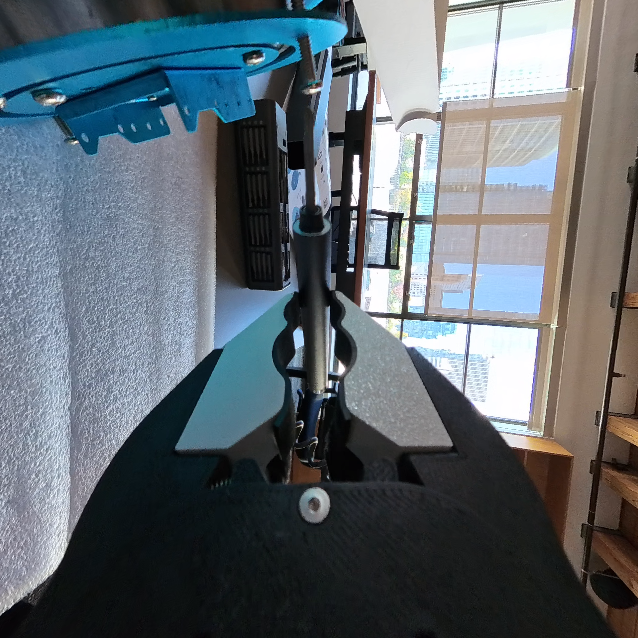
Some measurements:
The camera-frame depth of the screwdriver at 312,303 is 13.8 cm.
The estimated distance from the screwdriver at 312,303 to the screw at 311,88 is 8.5 cm.
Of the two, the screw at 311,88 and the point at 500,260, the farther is the point at 500,260.
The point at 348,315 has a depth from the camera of 11.3 cm.
